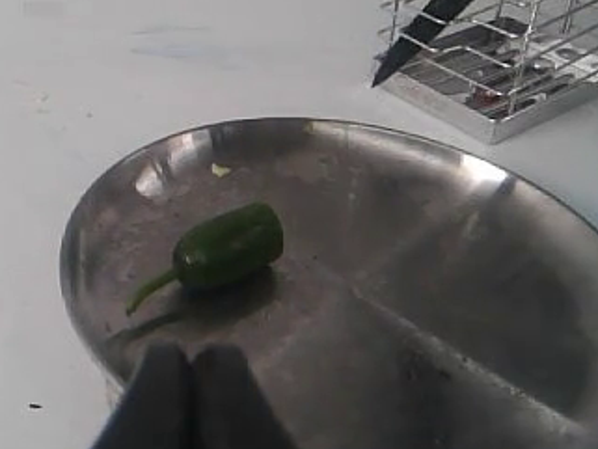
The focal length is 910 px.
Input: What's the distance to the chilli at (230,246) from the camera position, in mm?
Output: 393 millimeters from the camera.
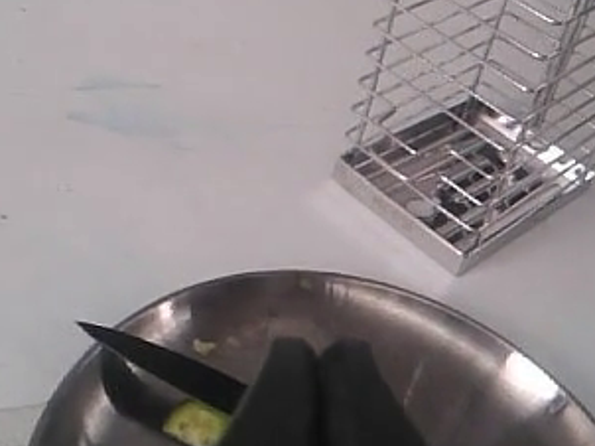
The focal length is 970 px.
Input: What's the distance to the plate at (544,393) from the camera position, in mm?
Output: 452 millimeters from the camera.
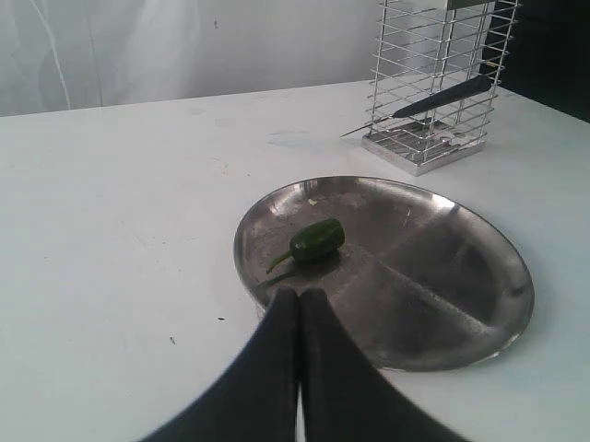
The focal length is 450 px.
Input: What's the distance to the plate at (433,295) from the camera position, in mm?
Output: 371 millimeters from the camera.
